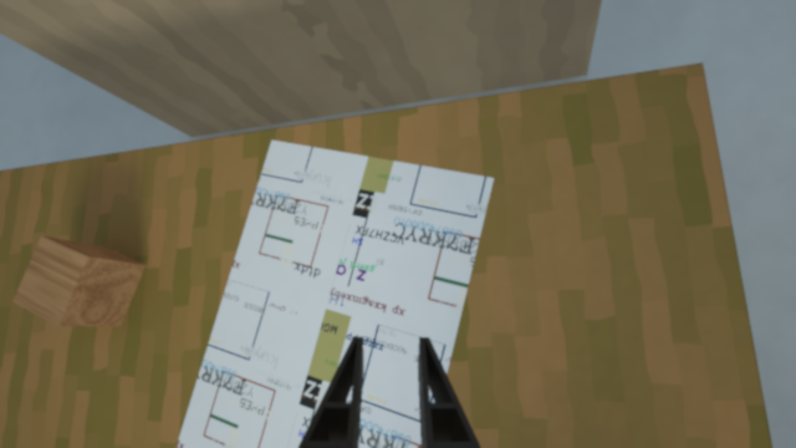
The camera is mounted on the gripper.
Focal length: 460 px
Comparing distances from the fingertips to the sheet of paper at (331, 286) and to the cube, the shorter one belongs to the sheet of paper.
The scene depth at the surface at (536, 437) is 31.9 centimeters.
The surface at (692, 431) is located 25.5 centimeters from the end effector's fingertips.
